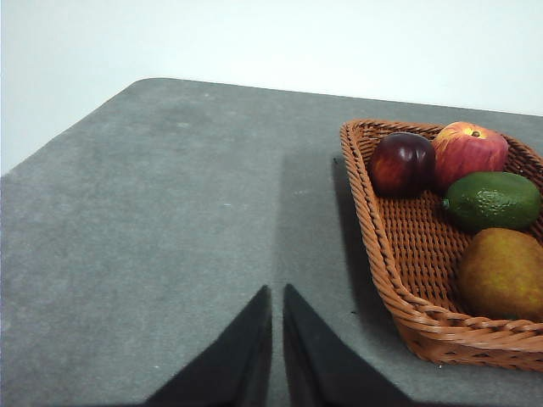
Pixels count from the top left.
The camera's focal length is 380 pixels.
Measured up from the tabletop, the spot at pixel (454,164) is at 5.5 centimeters.
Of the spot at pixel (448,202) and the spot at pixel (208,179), the spot at pixel (448,202) is higher.
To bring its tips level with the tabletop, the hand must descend 11.9 centimeters.
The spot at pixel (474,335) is 5.7 centimeters above the tabletop.
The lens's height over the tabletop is 21.0 centimeters.
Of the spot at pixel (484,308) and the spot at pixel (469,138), the spot at pixel (484,308) is lower.
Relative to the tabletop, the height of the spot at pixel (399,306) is 5.9 centimeters.
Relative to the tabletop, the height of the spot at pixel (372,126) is 5.9 centimeters.
